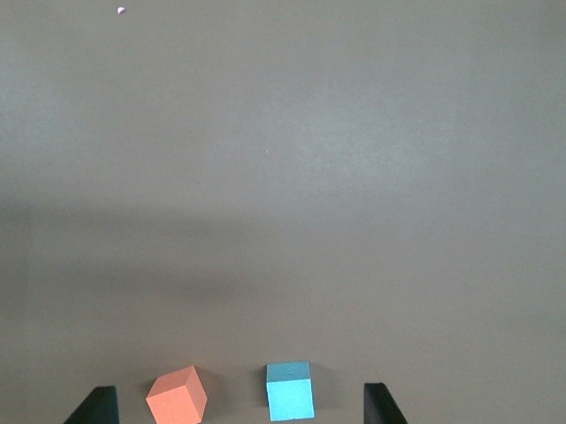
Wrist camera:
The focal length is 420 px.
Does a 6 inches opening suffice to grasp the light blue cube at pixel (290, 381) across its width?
Yes

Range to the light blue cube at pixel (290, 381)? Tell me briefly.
The distance from the camera to the light blue cube at pixel (290, 381) is 22.5 inches.

